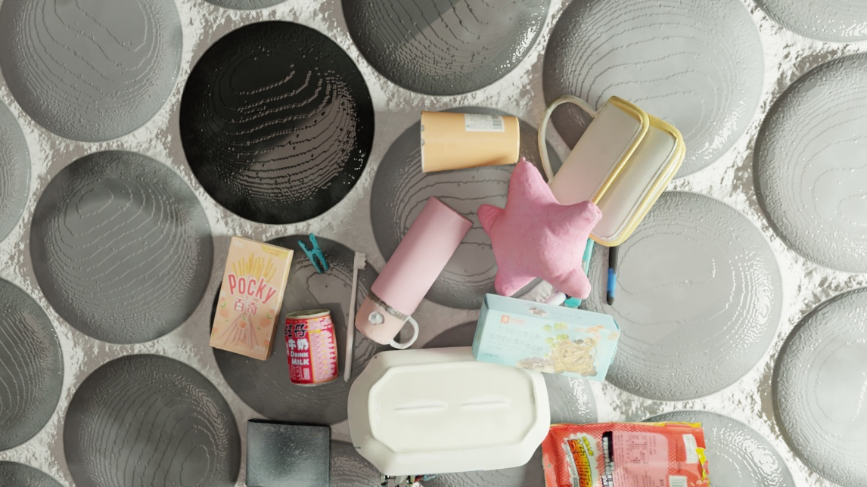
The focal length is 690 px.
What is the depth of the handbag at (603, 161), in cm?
86.4
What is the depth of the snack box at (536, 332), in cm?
88.2
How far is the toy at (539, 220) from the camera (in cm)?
84.6
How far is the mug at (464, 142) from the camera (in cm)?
88.1
